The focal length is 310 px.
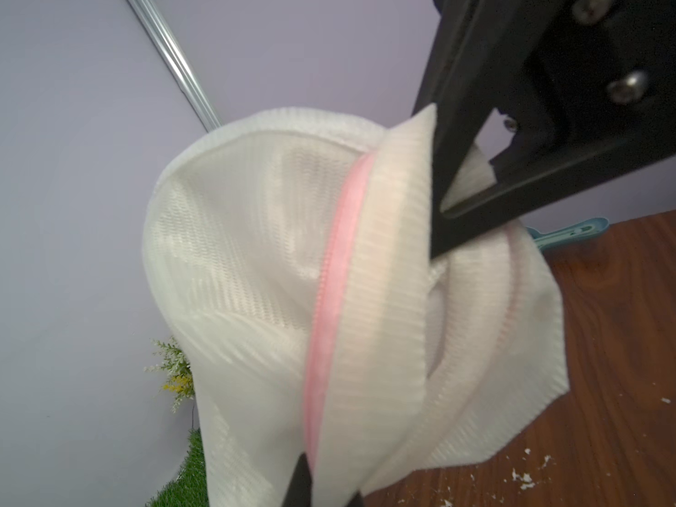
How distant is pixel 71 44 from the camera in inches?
18.50

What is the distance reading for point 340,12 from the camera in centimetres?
47.5

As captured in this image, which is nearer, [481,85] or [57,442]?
[481,85]

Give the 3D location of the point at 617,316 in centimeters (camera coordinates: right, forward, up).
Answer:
(29.5, 34.3, -6.4)

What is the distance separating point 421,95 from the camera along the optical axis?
0.098 meters

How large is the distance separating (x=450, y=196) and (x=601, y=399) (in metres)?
0.318

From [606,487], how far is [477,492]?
0.093 metres

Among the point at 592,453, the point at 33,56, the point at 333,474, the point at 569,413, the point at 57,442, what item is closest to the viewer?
the point at 333,474

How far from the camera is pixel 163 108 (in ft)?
1.867

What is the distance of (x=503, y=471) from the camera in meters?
0.271

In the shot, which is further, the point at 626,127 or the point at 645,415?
the point at 645,415

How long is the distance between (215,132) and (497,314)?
103 millimetres

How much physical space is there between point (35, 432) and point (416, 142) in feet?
1.776

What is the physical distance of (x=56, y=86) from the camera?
1.454 feet

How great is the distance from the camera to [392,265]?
6.6cm

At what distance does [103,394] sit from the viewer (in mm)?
410

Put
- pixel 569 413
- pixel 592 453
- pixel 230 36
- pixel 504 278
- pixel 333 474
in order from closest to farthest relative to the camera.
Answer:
pixel 333 474 < pixel 504 278 < pixel 592 453 < pixel 569 413 < pixel 230 36

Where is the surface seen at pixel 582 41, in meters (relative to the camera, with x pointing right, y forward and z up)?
(0.053, 0.076, 0.043)

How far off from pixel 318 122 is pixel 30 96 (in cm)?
55.1

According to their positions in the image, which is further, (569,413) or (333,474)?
(569,413)

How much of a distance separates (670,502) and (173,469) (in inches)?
23.10

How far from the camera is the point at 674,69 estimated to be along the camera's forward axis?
76 mm

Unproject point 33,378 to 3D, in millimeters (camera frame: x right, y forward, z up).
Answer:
(-392, 357, -149)
